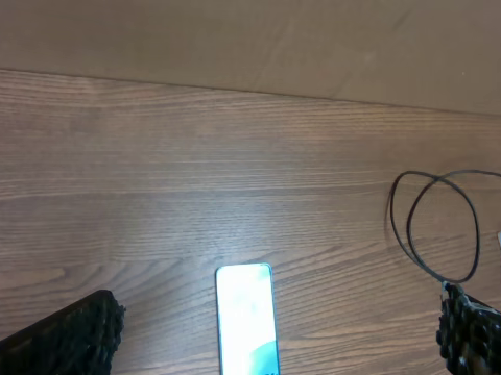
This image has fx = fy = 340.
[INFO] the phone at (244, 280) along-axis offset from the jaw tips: 0.285 m
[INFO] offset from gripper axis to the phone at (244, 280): left: 0.053 m, down: 0.242 m
